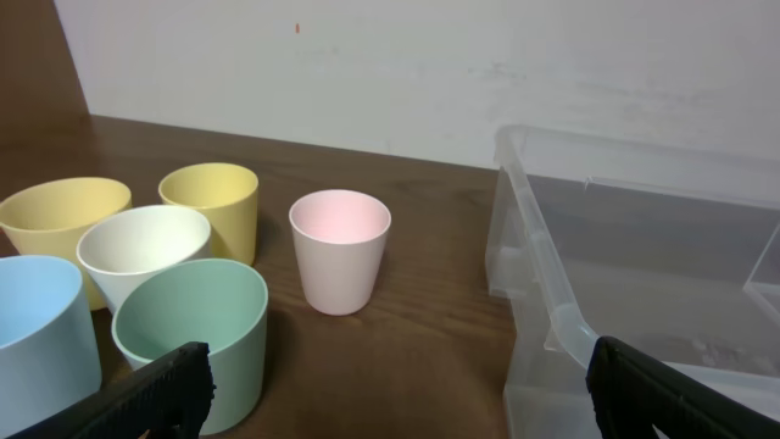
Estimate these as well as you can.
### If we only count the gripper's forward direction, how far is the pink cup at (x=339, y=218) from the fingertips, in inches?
9.3in along the approach axis.

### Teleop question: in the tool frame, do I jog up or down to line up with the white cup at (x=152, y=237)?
Go down.

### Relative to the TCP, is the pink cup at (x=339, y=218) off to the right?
No.

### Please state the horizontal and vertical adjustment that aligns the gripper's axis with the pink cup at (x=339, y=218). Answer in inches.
Move 1.8in to the left and 3.0in down.

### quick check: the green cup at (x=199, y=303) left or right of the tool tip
Hmm, left.

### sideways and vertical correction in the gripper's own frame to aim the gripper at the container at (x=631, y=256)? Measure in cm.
It's 25.6cm to the right and 14.8cm down.

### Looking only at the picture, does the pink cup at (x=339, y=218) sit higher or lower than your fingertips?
The pink cup at (x=339, y=218) is higher in the picture.

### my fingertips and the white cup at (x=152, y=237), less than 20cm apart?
No.

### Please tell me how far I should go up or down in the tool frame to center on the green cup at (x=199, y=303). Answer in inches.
The gripper should go 3.4in down.

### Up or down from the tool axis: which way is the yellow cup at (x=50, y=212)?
The gripper should go down.

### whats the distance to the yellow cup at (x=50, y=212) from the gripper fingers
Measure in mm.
Around 338mm, I'd say.

